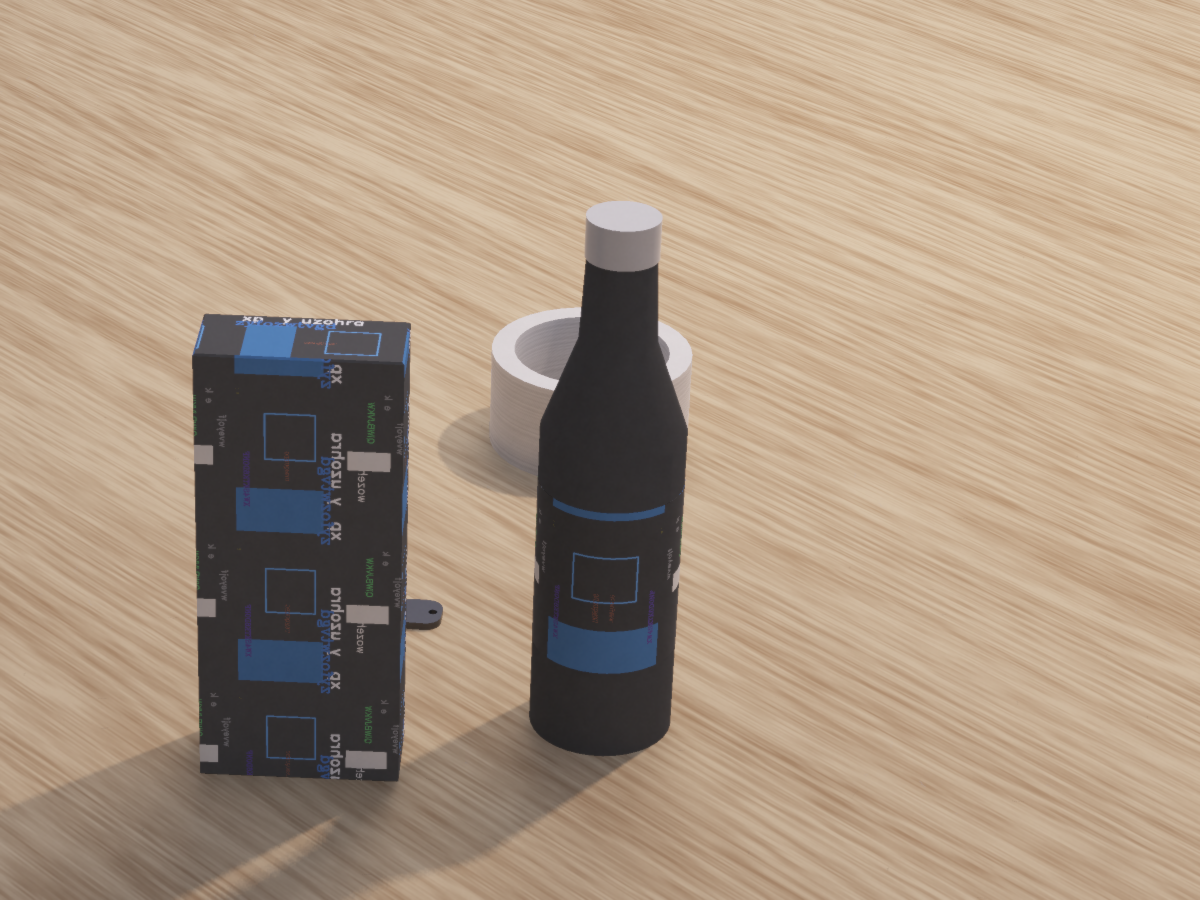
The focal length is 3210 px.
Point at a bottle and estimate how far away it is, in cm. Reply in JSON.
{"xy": [610, 507], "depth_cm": 128.0}
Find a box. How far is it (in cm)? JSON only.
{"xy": [301, 545], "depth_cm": 126.0}
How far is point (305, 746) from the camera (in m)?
1.30
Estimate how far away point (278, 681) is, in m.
1.29
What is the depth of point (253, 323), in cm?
124.8
